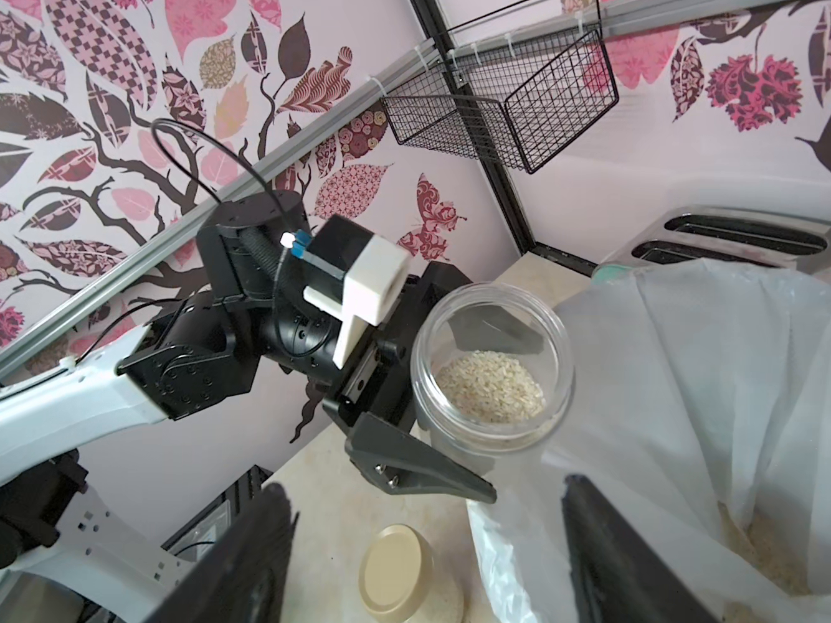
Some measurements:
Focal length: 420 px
[request] Is the little moldy rice seen at (489, 384) right of the gripper or left of it? Reply in plain English.
[reply] Right.
[request] Determine if the end effector, advanced 26 cm along its pointing direction, would still be short of the little moldy rice seen at (489, 384).
[reply] no
